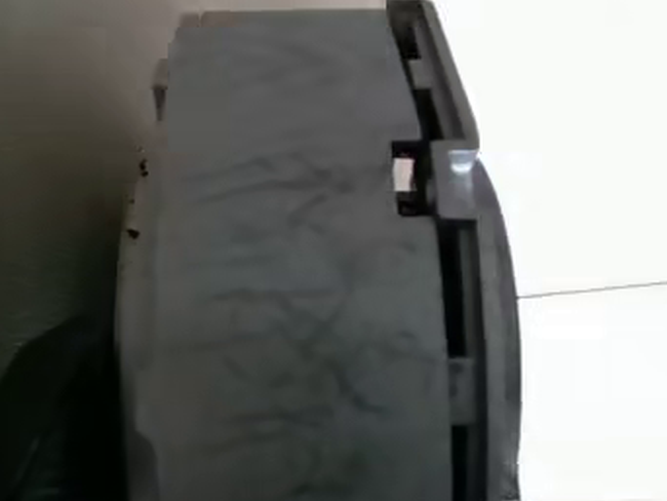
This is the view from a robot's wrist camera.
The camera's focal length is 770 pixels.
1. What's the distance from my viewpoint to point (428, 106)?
roughly 0.09m
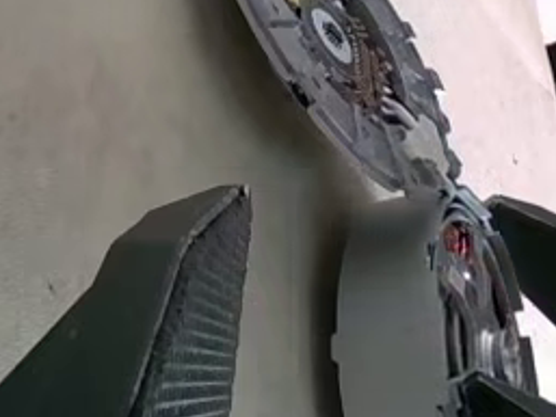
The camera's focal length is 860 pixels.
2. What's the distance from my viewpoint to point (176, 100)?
roughly 0.15m
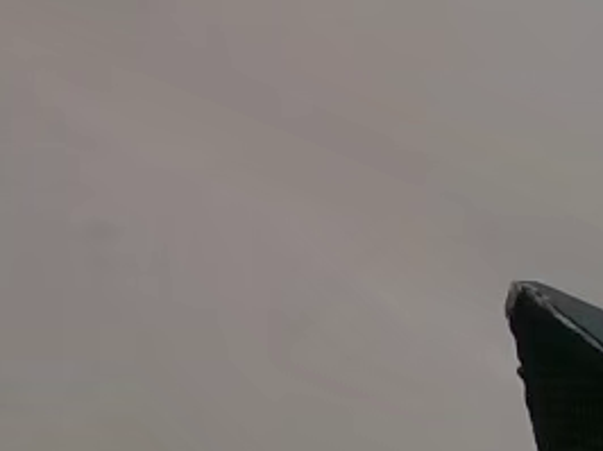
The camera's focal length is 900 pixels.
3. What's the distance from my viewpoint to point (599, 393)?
roughly 0.09m
